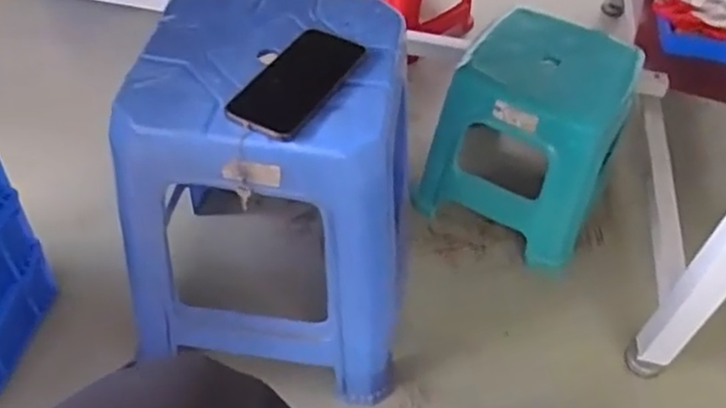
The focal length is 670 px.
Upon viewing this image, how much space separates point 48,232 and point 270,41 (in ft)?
1.95

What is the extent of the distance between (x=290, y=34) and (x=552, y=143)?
0.39 meters

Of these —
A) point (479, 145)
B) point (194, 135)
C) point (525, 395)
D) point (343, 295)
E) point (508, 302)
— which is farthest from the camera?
point (479, 145)

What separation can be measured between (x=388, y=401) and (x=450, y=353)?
11.8 centimetres

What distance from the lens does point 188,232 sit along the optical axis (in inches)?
43.98

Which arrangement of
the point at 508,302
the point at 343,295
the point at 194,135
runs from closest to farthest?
the point at 194,135 < the point at 343,295 < the point at 508,302

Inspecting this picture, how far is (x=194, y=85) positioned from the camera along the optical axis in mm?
694

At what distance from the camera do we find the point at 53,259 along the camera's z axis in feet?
3.55

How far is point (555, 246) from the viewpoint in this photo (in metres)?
1.01

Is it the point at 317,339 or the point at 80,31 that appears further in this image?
the point at 80,31

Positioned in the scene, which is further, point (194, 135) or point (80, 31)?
point (80, 31)

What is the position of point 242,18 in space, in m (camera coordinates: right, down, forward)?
(-0.133, -0.207, 0.742)

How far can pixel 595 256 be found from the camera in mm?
1094

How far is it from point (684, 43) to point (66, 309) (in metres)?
1.13

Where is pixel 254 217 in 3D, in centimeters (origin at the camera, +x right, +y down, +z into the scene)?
(-18.5, 2.3, 113.5)

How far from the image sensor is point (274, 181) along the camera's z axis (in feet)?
2.15

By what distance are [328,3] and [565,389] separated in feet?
1.92

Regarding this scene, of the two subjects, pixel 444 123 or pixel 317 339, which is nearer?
pixel 317 339

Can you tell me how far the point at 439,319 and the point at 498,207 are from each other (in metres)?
0.20

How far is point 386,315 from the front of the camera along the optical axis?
2.636 ft

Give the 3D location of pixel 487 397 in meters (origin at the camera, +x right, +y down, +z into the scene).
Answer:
(0.166, 0.259, 0.889)

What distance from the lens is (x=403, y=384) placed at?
0.93 meters

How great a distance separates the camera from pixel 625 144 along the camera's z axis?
1.23m
